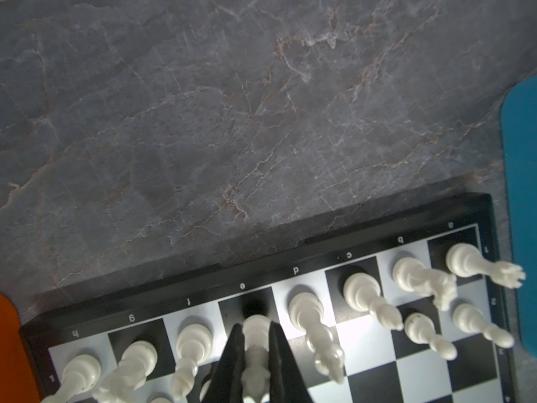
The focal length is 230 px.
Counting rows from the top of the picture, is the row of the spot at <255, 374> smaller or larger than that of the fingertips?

larger

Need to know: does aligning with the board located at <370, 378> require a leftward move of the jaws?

no

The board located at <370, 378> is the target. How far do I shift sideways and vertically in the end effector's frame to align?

right by 69 mm, down by 60 mm

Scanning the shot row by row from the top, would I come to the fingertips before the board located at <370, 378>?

yes

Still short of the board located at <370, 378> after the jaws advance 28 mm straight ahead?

no

